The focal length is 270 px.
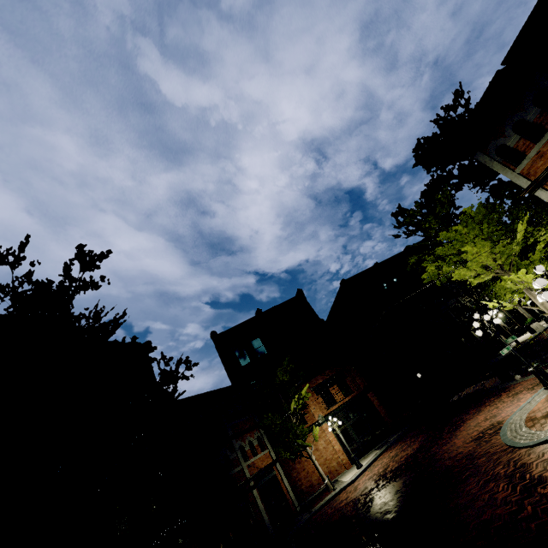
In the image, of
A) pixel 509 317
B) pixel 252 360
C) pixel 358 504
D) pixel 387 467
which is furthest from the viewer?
pixel 509 317

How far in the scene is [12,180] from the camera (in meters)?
77.8

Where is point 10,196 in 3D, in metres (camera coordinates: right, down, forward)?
(-74.29, -21.86, 77.31)

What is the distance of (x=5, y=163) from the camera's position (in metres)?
76.6

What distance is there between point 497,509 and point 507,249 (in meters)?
9.70

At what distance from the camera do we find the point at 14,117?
256 ft

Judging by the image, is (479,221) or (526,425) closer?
(526,425)

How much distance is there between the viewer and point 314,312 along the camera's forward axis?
28.9 m

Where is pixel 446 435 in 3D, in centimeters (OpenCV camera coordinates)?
(911, 852, 1446)

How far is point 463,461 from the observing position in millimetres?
10344

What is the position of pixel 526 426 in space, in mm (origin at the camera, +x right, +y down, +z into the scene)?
(8822, 5347, 9586)

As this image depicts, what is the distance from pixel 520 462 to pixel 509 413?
5.05 meters

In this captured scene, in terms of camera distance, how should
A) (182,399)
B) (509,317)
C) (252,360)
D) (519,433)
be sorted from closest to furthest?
(519,433), (182,399), (252,360), (509,317)

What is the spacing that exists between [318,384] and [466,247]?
17431 mm

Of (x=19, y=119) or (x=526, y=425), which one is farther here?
(x=19, y=119)

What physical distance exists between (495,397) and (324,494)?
12683 millimetres

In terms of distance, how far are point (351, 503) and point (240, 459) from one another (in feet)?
27.1

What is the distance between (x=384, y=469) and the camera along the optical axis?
1595 centimetres

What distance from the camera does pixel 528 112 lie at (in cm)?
1007

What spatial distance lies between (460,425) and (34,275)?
103 metres

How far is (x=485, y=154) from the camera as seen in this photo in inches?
462

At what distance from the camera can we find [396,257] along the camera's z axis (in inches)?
1324

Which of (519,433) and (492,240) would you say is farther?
(492,240)
